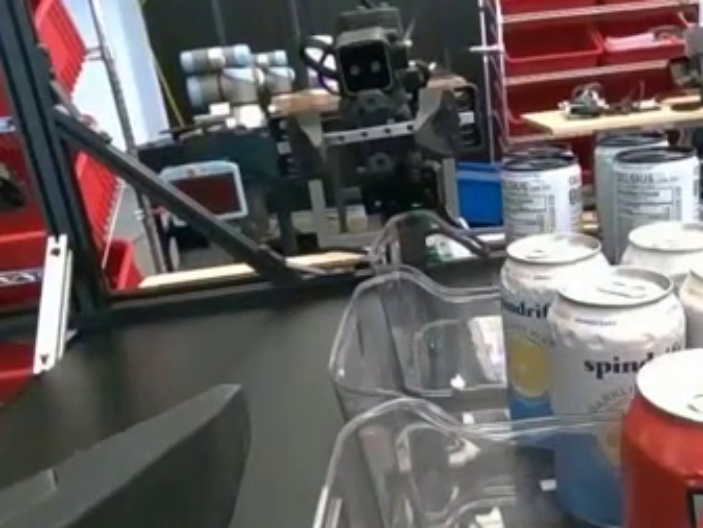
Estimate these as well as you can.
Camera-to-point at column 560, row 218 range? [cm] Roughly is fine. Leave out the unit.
45
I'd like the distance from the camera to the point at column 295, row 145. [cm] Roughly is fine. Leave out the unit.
60
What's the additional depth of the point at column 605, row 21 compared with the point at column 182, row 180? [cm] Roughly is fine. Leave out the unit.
56
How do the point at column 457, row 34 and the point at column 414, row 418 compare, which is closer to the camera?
point at column 414, row 418
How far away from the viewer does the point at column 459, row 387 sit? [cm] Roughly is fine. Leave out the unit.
51
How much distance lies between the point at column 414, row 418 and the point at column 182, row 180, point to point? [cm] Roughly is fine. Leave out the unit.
267
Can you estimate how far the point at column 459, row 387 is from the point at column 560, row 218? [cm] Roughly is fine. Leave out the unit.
15
